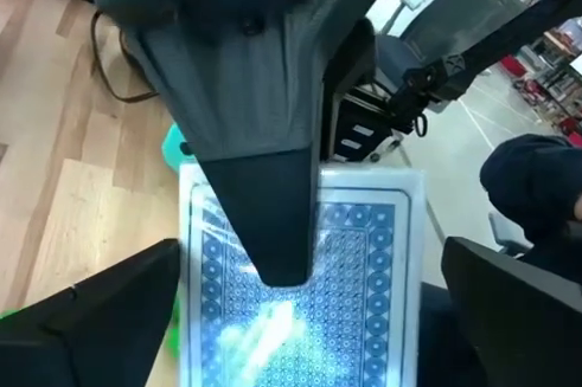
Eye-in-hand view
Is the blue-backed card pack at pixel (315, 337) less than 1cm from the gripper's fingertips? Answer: nope
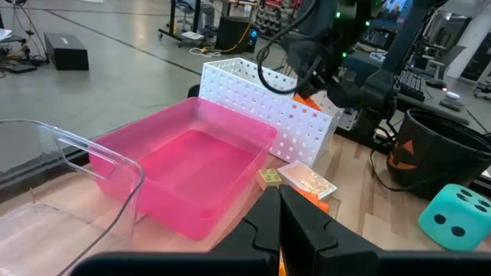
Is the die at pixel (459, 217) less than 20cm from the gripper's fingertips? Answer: nope
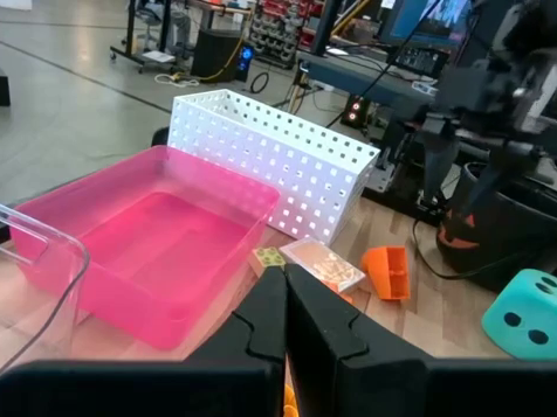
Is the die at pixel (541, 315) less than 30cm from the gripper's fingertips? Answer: nope
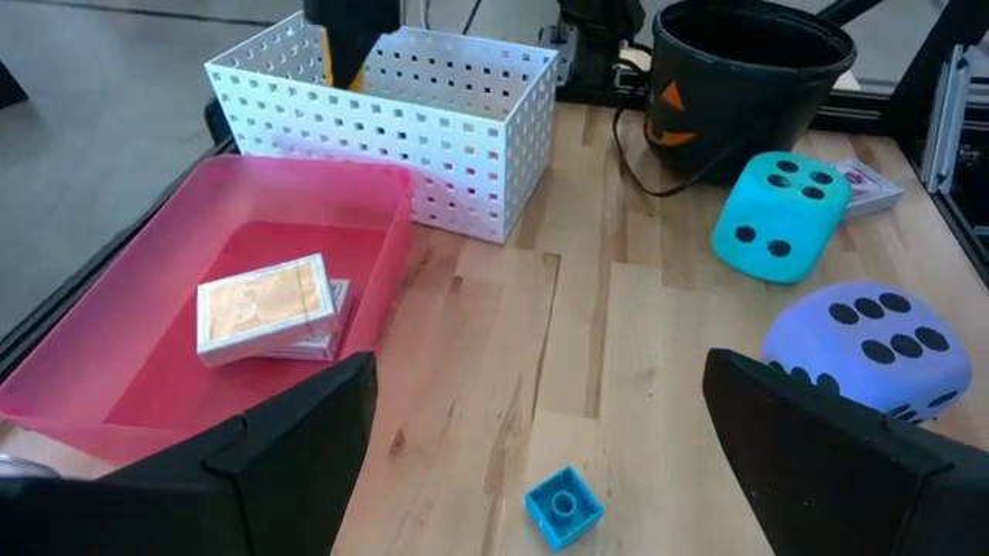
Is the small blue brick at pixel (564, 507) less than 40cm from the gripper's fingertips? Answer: yep
